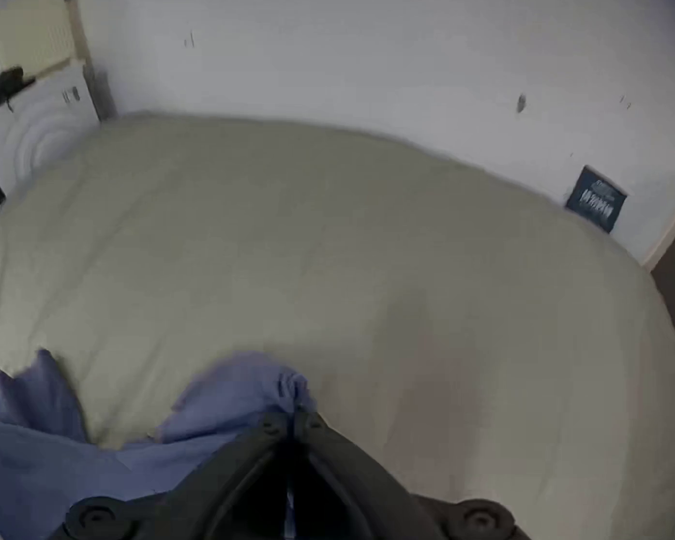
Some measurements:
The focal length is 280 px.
### I'm trying to figure out if the spot at [214, 205] or the spot at [442, 75] is closer to the camera. Which?
The spot at [214, 205].

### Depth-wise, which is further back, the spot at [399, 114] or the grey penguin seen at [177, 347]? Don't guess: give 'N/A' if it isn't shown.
N/A

### Where in the image can you see the bed? Don't guess: give 'N/A' if it isn't shown.
[333, 243]

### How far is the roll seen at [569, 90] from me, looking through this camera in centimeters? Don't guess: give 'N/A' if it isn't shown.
N/A

